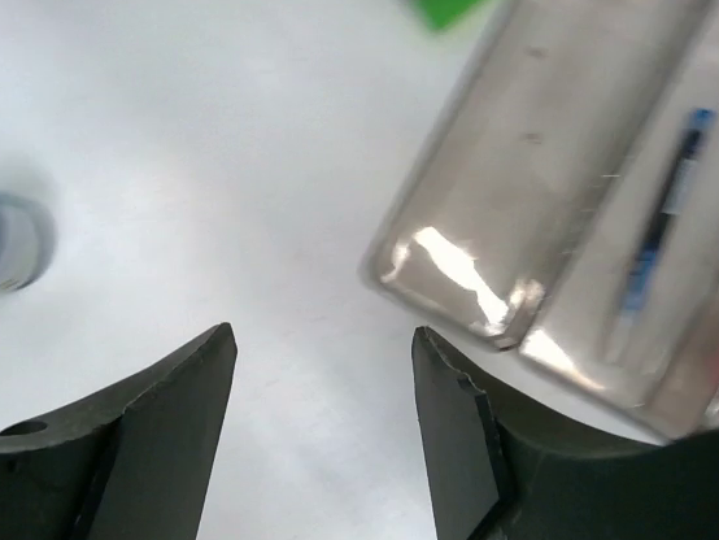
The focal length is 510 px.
- What is the distance between pixel <654, 262> and pixel <410, 399>, measured point to point? In inches, please. Just the number.
= 6.0
- Any idea how far pixel <543, 42> is from pixel <232, 222>? In inches, please. Just the number.
= 8.4
- Compute the norm of the vector from pixel <303, 260> to pixel <247, 431>. In inches, please. Just the number.
= 4.4
- What is the depth value of pixel <370, 471>? In inches, please. Just the number.
= 11.6
- Depth to pixel <303, 260>, please. In inches, please. Just the number.
= 12.3
